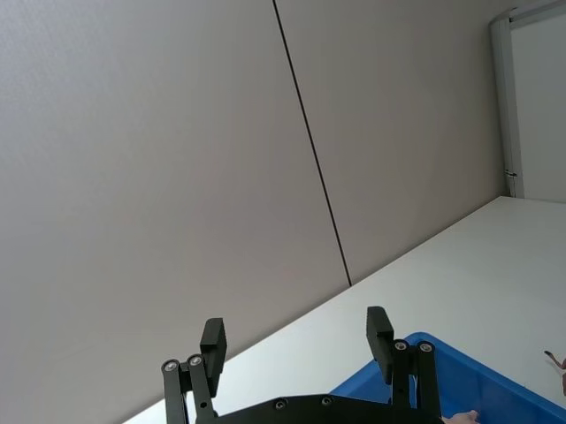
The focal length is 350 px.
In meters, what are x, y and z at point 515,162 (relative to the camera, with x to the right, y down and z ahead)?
(0.464, -0.088, 0.694)

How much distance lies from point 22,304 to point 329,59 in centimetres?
51.1

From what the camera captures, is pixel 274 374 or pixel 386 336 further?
pixel 274 374

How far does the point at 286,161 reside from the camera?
0.518 metres

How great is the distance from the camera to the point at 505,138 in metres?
0.697

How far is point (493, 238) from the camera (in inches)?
24.02

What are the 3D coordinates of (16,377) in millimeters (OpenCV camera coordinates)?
(-303, 193, 391)

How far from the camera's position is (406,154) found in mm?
623

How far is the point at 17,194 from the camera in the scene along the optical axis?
1.215 feet

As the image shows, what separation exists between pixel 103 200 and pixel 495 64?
722 mm

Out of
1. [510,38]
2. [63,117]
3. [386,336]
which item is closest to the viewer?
[386,336]

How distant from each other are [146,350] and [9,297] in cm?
17.0

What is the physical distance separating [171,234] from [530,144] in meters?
0.667

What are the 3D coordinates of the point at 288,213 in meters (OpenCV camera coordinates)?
(0.006, 0.010, 0.532)

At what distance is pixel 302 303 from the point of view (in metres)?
0.567

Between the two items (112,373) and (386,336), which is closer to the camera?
(386,336)

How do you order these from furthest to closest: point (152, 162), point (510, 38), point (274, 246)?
point (510, 38) > point (274, 246) > point (152, 162)

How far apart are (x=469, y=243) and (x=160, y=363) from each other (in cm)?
54.3

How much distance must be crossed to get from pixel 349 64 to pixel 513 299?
410mm

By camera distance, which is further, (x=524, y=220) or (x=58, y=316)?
(x=524, y=220)

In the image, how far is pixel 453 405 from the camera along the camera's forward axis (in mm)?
339

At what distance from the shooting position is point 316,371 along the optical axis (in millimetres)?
442

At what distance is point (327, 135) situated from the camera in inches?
21.46
